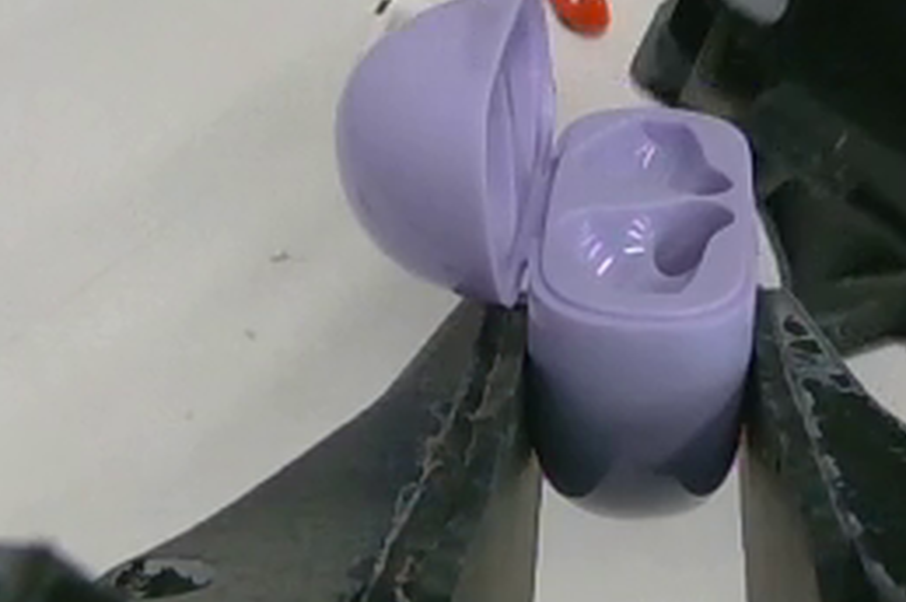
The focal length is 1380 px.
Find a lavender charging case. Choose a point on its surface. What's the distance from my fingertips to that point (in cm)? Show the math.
Where the fingertips would meet: at (642, 324), depth ≈ 14.9 cm
Lavender charging case: at (620, 232), depth ≈ 12.4 cm
Ahead = object depth - fingertip depth = 12.4 - 14.9 = -2.5 cm
Right of the fingertips ≈ -0.2 cm
Down from the fingertips ≈ -1.1 cm
Total distance = √(ahead² + right² + down²) = √((-2.5)² + (-0.2)² + (-1.1)²) = 2.7 cm
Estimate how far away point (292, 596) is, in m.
0.070
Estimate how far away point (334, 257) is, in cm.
42.4
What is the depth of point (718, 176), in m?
0.133
